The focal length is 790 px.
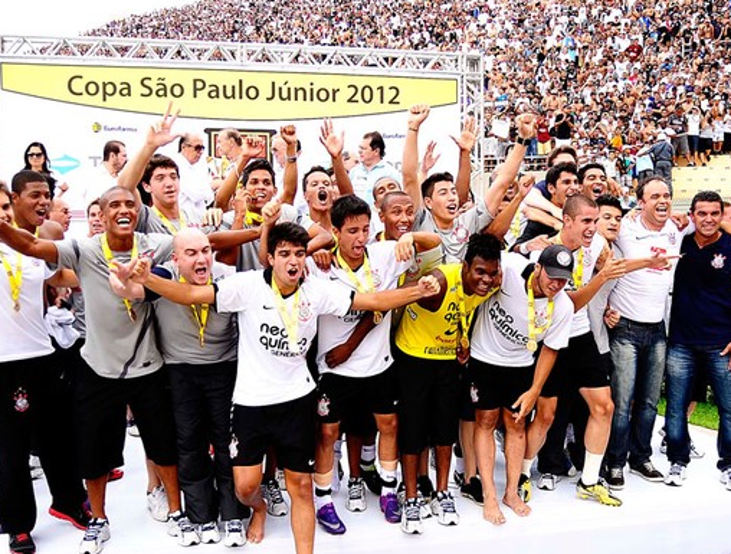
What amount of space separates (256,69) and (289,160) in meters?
5.97

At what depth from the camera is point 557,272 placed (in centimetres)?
432

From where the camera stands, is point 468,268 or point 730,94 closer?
point 468,268

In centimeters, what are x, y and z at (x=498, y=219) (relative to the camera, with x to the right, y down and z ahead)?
(83, -36, 487)

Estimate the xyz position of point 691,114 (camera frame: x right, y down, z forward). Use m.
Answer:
(7.96, -3.97, 19.08)

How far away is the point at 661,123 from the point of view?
19.9 m

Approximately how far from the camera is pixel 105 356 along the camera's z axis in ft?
13.6

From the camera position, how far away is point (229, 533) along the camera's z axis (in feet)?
13.9

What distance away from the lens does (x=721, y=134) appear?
18.9 metres

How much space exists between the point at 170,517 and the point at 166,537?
0.11 meters

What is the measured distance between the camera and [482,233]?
14.8 ft

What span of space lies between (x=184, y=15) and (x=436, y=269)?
50.3m

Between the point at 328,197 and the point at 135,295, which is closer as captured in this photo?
the point at 135,295

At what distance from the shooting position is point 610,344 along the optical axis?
5.30m

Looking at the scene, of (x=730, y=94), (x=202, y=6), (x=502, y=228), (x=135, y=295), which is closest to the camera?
(x=135, y=295)

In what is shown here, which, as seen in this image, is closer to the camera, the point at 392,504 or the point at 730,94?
the point at 392,504

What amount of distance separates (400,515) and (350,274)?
1455mm

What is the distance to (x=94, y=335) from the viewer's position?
13.6 feet

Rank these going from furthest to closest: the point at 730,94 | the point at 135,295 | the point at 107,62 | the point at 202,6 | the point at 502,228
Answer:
the point at 202,6
the point at 730,94
the point at 107,62
the point at 502,228
the point at 135,295

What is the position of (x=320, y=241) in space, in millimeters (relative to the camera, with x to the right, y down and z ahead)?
(-253, -201, 4430)

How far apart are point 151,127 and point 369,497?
2.57 metres

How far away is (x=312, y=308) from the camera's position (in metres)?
4.08

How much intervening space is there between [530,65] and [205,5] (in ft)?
100
